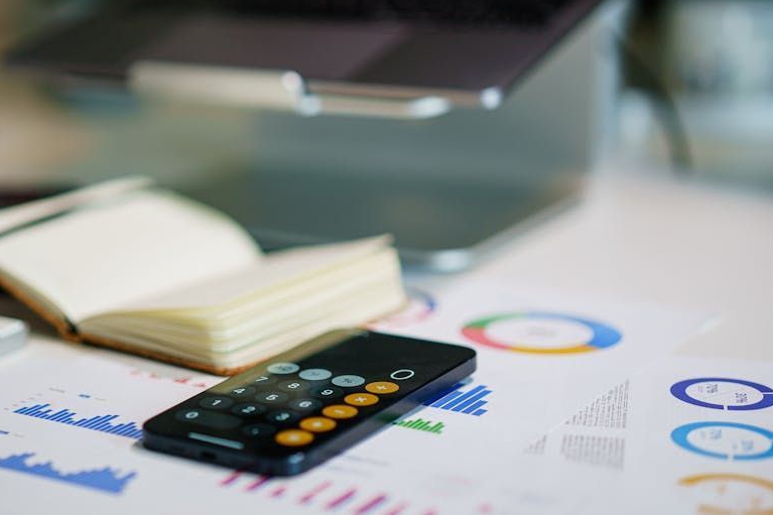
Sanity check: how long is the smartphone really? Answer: about 13.5 cm
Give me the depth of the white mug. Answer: about 123.1 cm
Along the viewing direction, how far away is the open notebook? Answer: about 88.4 cm
